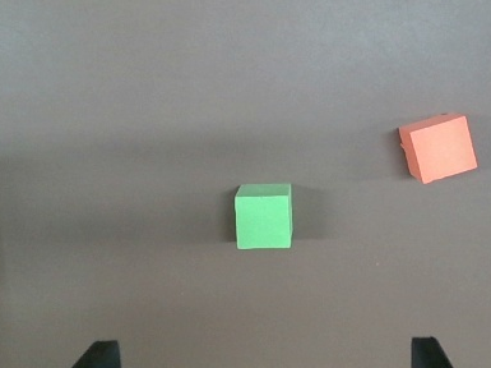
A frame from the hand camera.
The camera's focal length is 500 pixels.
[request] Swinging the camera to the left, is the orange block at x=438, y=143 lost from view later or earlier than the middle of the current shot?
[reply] earlier
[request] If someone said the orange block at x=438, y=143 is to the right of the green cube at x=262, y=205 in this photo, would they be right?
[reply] yes
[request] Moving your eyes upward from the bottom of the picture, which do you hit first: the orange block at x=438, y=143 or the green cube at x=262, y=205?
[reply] the green cube
